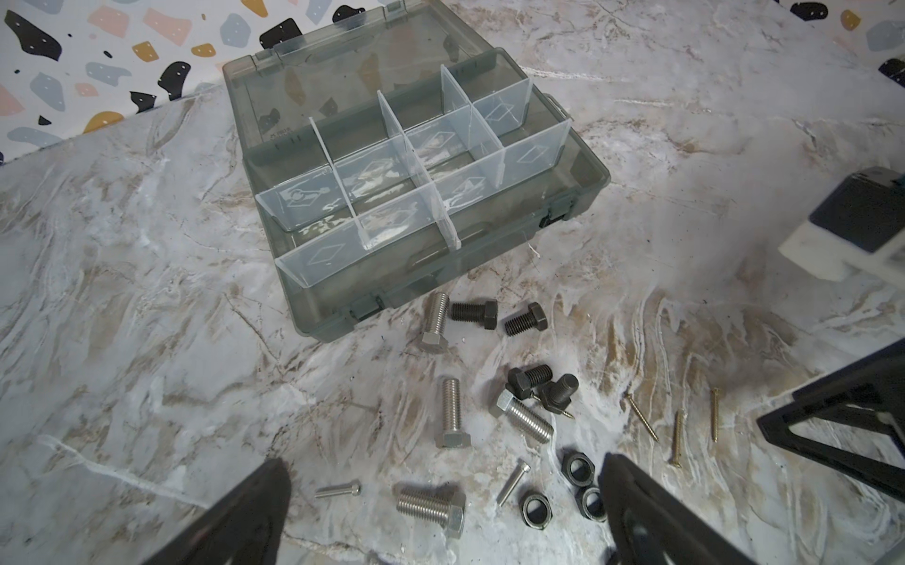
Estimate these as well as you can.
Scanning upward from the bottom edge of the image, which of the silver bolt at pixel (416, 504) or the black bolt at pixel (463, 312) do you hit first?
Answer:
the silver bolt
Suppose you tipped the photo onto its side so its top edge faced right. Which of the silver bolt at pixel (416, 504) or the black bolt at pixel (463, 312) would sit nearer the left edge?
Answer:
the silver bolt
